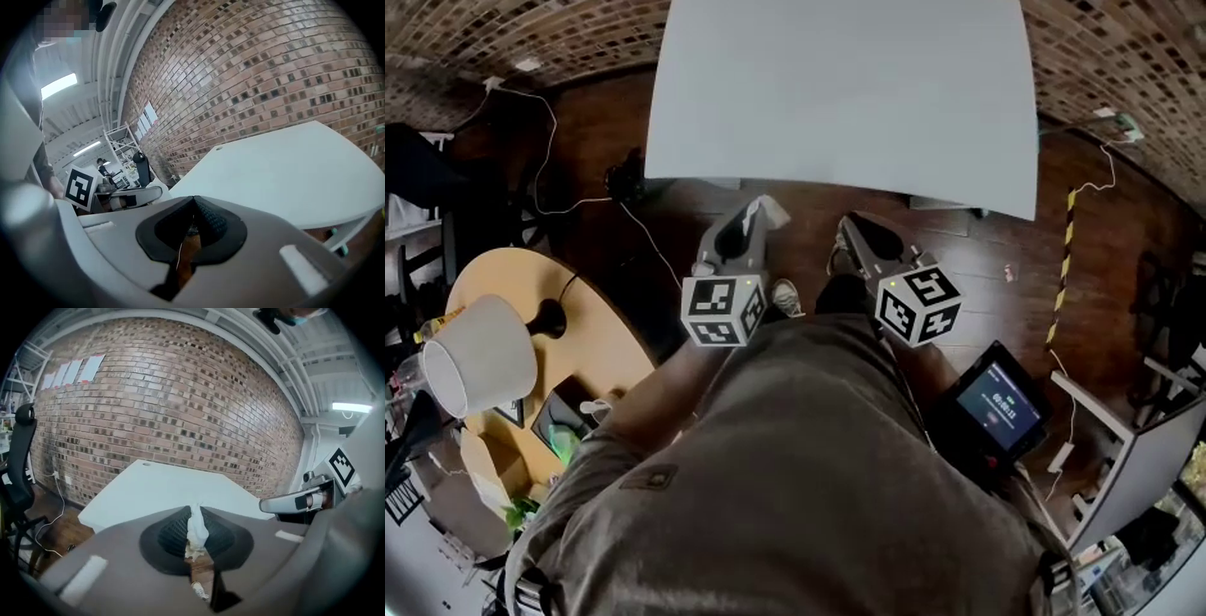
hey which is further back, the tissue at (197, 525) or the brick wall at (169, 409) The brick wall
Compute the depth of point (185, 407) in camera coordinates. Answer in inches. No need to be exact. 26 inches
Depth estimate for point (185, 432), please. Answer in inches. No need to be exact. 28 inches
Which one is closer to the lens, point (156, 506) or point (155, 432), in this image? Point (156, 506)
Depth reading at point (115, 476) (inches)? No need to be exact. 25 inches
Tell me the distance from the camera to point (132, 453). Answer in inches. No need to be exact. 25 inches
Tell me how far into the scene point (222, 442) sits, measured from the camera. Answer in inches. No need to be exact. 32 inches
